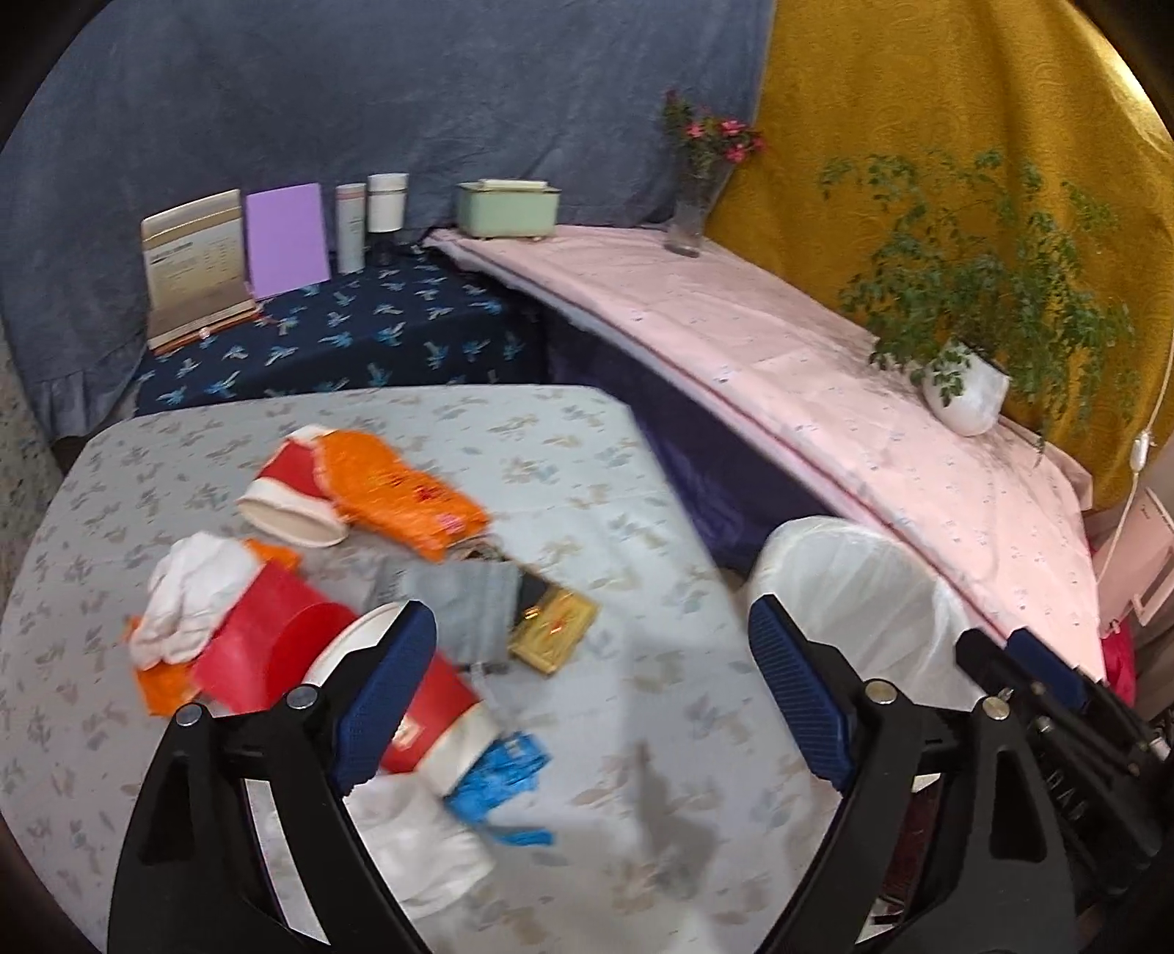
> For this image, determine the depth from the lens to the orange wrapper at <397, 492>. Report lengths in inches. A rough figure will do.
11 in.
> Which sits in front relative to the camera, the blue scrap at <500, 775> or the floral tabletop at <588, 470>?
The blue scrap, I think.
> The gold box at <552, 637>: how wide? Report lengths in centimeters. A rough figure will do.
Roughly 4 cm.
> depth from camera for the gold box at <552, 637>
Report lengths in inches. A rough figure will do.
Estimated at 10 in.
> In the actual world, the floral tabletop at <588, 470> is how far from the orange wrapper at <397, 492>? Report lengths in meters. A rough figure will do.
I'd say 0.16 m.
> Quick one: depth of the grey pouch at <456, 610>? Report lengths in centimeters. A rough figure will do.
Estimated at 25 cm.
